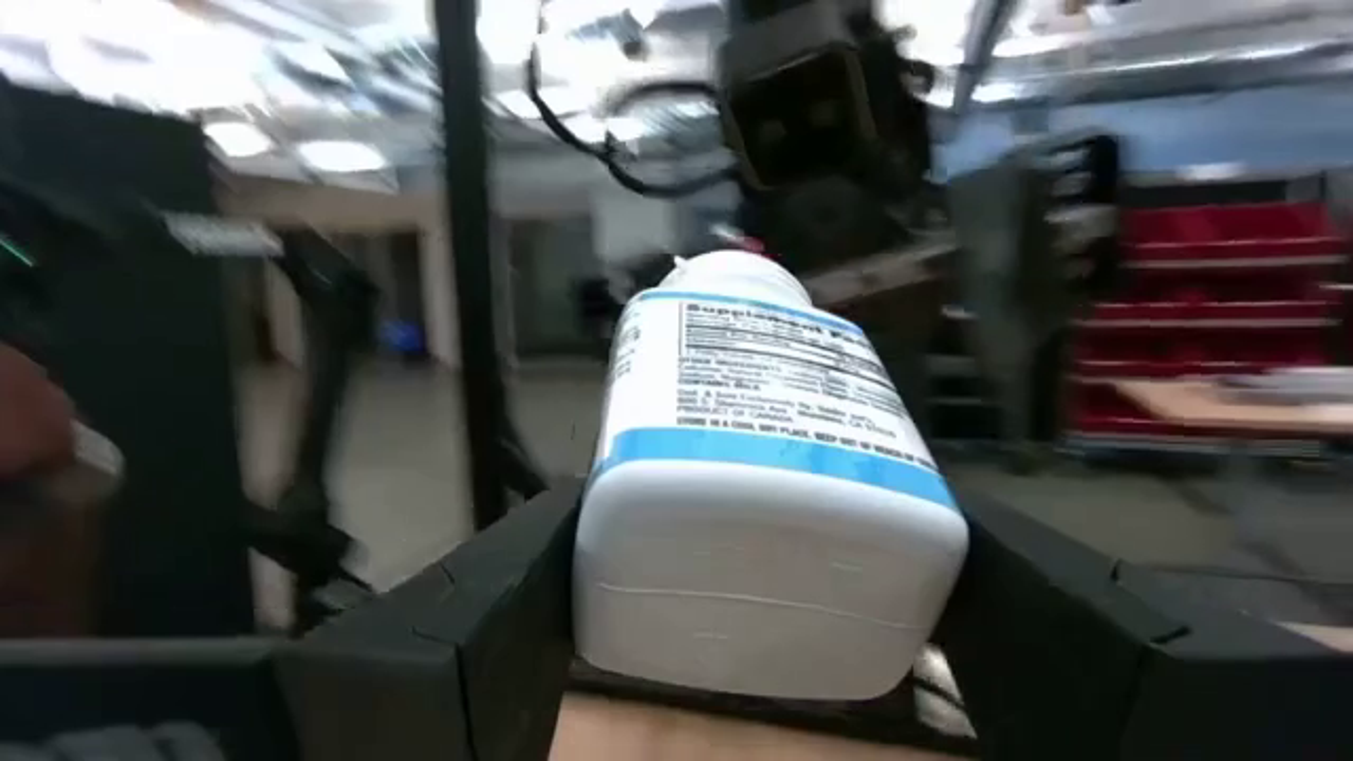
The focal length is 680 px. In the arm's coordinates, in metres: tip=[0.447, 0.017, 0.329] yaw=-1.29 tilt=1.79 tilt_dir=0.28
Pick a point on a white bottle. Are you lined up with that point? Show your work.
White bottle: at (772, 529)
Going straight down, the gripper lands at: (744, 500)
Error right in the image ≈ 0.001 m
Error up in the image ≈ -0.025 m
Image right, in the arm's axes = (cos(yaw), sin(yaw)) = (cos(-1.29), sin(-1.29)) = (0.277, -0.961)
Image up, in the arm's axes = (-sin(yaw), cos(yaw)) = (0.961, 0.277)
Move = error right × image right + error up × image up = 0.001 × (0.277, -0.961) + (-0.025) × (0.961, 0.277) = (-0.024, -0.008) m
Goal = tip + move = (0.447, 0.017) + (-0.024, -0.008) = (0.423, 0.009) m
Distance to move = √((-0.024)² + (-0.008)²) = 0.025 m
Lined up (within 0.02 m)? 0.025 ≥ 0.02, so no
